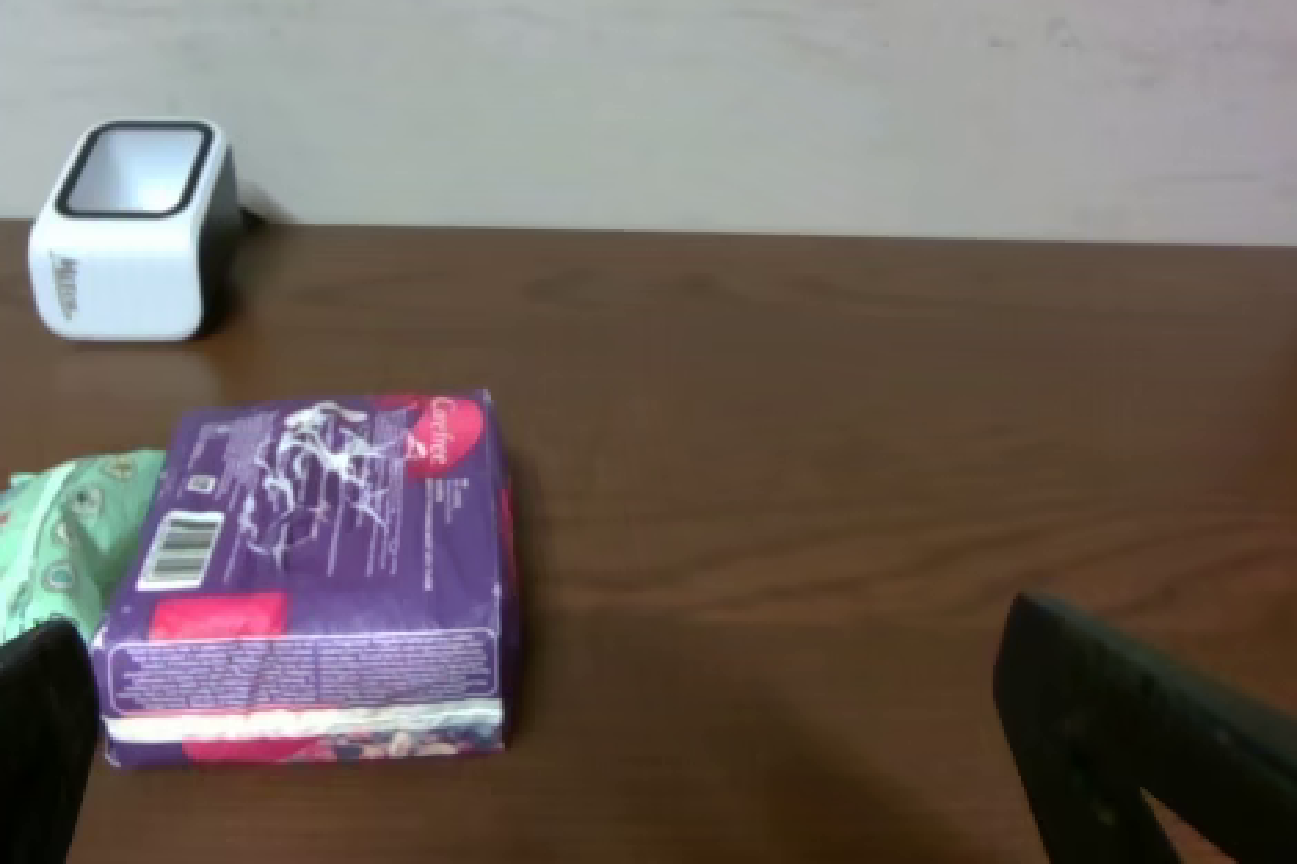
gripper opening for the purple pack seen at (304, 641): 11 cm
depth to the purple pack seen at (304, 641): 24 cm
